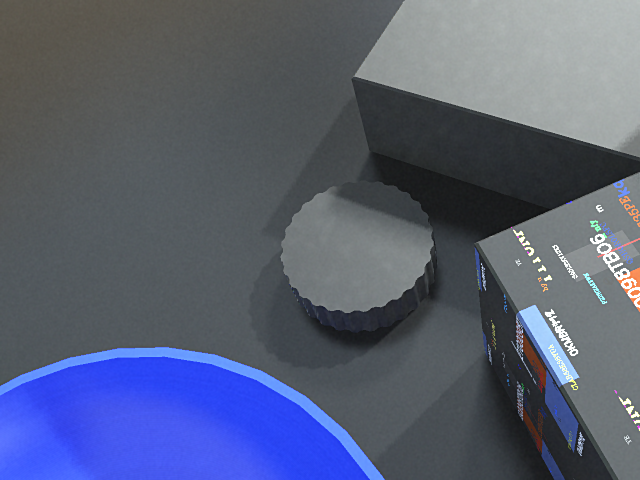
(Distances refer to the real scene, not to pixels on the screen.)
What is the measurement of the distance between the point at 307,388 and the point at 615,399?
117mm

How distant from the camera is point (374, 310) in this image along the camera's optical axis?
10.83 inches

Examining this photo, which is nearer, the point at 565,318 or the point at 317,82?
the point at 565,318

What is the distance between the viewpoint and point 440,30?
295 mm

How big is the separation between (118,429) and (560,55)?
189 millimetres

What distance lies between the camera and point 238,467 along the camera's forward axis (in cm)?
25.2

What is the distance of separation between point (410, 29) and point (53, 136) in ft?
0.55

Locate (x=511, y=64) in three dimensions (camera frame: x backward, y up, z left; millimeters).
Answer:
(-280, 59, -65)

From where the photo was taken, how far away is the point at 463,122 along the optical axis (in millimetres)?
280

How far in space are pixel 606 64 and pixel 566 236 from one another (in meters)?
0.09

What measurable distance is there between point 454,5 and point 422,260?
0.10m

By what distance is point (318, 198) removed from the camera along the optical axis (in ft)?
0.99

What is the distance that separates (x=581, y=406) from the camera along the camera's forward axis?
0.19 metres

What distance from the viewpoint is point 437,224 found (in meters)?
0.30

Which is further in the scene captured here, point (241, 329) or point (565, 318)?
point (241, 329)

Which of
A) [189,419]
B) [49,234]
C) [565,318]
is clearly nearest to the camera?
[565,318]

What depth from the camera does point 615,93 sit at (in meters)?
0.27

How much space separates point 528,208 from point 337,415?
10.1 cm

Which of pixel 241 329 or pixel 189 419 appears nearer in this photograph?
pixel 189 419

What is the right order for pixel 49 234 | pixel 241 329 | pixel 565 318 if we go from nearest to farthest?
pixel 565 318 → pixel 241 329 → pixel 49 234

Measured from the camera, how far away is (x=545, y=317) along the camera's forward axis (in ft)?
0.66

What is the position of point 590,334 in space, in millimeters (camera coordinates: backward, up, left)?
(-196, -22, -64)

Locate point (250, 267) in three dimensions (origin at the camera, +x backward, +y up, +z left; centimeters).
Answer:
(-31.0, -1.0, 2.6)
